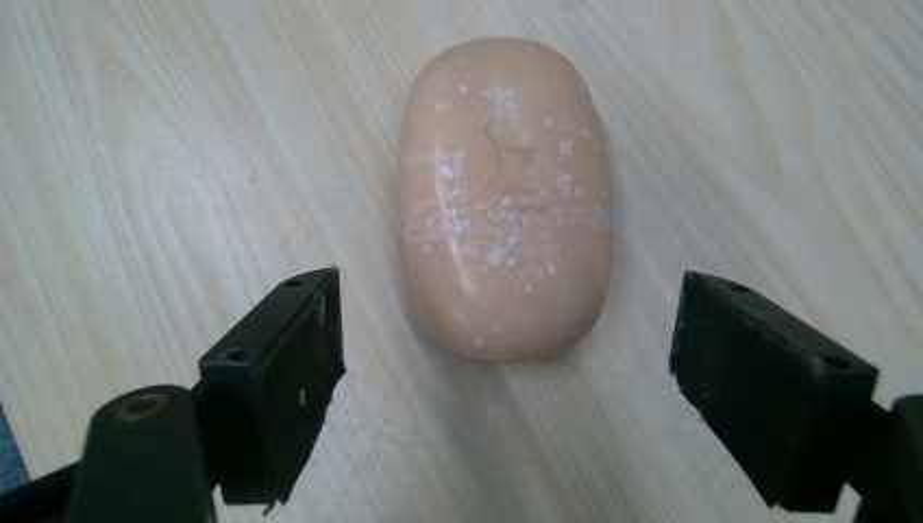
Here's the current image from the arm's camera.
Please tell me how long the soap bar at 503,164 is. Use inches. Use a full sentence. In the real world, the longest dimension of the soap bar at 503,164 is about 3.5 in.
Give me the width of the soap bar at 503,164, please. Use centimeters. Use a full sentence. The true width of the soap bar at 503,164 is 5.6 cm.
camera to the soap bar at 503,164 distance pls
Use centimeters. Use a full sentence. Seen from the camera, the soap bar at 503,164 lies at a depth of 12.3 cm.
